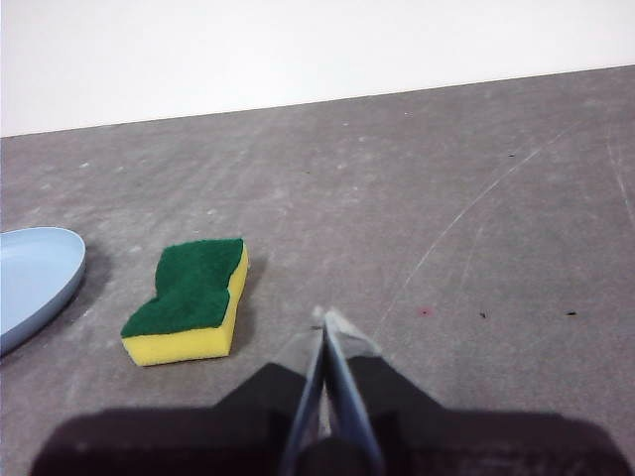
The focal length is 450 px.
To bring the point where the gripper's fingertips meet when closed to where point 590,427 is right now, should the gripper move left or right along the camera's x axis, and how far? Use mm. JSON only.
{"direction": "right", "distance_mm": 34}

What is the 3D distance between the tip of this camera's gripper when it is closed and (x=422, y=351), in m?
0.164

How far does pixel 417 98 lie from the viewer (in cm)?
70.7

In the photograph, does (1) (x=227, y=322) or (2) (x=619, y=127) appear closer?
(1) (x=227, y=322)

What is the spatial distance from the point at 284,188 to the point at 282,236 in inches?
3.97

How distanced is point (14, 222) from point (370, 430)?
0.607 meters

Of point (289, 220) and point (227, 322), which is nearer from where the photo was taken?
point (227, 322)

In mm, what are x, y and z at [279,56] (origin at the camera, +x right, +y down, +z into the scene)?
(-77, -302, 749)

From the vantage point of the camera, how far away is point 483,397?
0.247 metres

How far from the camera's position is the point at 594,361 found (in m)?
0.255

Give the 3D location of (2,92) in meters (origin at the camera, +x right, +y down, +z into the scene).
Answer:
(-0.619, -0.277, 0.856)

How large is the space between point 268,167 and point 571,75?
0.485 meters

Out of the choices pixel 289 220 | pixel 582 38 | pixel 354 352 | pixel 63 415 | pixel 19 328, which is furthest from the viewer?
pixel 582 38

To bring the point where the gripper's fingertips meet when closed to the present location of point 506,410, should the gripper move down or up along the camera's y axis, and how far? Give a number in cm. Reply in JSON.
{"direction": "down", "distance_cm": 6.6}

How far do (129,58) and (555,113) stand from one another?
687mm

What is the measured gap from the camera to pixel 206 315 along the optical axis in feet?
0.961

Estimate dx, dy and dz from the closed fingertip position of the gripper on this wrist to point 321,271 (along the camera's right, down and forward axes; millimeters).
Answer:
(-3, 2, 232)

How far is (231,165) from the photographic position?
591 millimetres

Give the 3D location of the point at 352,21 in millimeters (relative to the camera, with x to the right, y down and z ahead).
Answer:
(43, -339, 705)

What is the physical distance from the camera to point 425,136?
570mm

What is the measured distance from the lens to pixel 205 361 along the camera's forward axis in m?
0.301

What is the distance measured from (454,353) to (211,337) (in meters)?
0.153

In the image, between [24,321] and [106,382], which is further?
[24,321]

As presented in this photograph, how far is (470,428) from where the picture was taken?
0.182 ft

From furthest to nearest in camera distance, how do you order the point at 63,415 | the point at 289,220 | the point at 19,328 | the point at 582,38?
the point at 582,38, the point at 289,220, the point at 19,328, the point at 63,415

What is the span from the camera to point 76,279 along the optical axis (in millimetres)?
377

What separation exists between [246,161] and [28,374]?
357 millimetres
